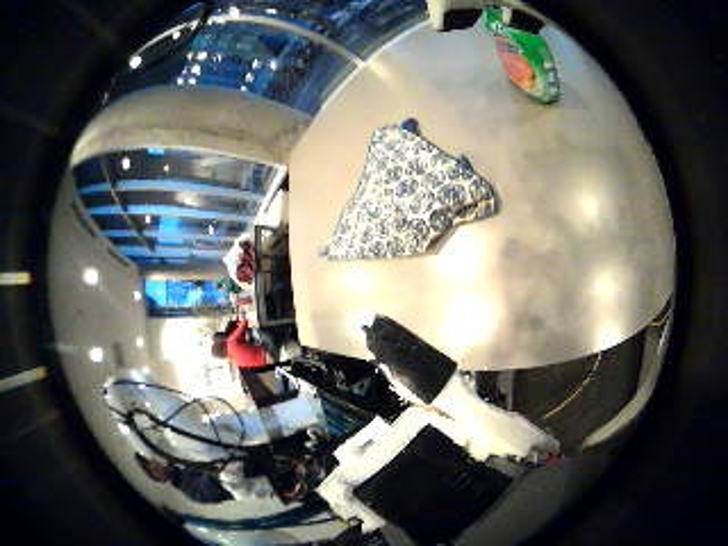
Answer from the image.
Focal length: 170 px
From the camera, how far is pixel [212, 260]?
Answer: Roughly 4.58 m.
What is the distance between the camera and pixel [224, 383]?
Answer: Roughly 3.72 m.
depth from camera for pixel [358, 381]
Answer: Roughly 0.43 m.
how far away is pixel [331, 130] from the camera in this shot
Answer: Roughly 0.51 m.
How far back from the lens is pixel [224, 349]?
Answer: Roughly 1.50 m.
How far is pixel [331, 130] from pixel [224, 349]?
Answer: Roughly 2.28 m.
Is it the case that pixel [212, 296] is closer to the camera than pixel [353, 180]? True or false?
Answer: False.
